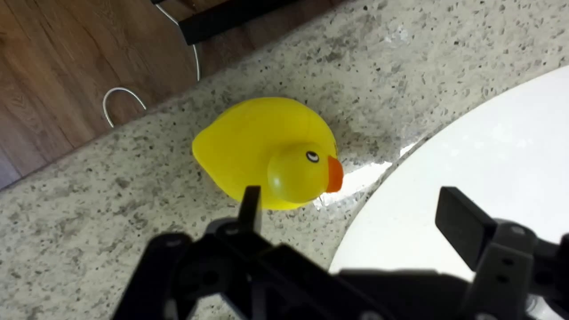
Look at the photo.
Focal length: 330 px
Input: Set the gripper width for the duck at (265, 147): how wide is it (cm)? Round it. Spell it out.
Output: Eight centimetres.
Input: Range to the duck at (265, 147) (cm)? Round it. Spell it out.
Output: Nineteen centimetres.
